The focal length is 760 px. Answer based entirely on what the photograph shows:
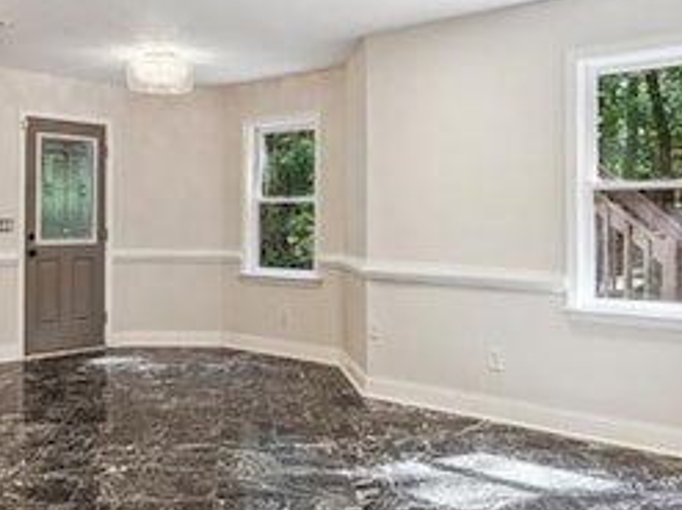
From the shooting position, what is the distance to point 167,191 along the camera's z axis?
7.34m

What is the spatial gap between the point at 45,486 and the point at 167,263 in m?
4.02

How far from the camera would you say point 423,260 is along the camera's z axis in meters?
5.15

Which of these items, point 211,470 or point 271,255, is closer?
point 211,470

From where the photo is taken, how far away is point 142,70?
5002 millimetres

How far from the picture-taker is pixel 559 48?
4.51 m

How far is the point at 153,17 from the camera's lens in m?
4.72

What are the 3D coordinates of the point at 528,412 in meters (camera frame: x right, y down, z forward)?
(1.11, 0.93, 4.73)

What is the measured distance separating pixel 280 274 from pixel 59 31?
2934 mm

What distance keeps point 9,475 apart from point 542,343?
119 inches

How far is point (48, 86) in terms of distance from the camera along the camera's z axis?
21.7 feet

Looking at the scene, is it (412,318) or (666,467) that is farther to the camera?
(412,318)

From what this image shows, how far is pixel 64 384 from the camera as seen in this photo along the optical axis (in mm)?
5565

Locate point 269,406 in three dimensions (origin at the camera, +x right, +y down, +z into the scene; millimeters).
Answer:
(-497, 993, 5071)

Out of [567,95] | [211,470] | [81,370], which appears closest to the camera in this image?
[211,470]

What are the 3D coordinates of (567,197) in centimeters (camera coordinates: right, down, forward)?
(130, -35, 452)

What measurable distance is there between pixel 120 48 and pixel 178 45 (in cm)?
47

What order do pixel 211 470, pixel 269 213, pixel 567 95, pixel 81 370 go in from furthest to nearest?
1. pixel 269 213
2. pixel 81 370
3. pixel 567 95
4. pixel 211 470

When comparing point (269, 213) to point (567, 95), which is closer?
point (567, 95)

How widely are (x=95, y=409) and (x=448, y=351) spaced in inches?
91.8

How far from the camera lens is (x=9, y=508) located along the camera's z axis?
127 inches

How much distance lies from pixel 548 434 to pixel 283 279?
3030 millimetres

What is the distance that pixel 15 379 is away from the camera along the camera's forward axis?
225 inches
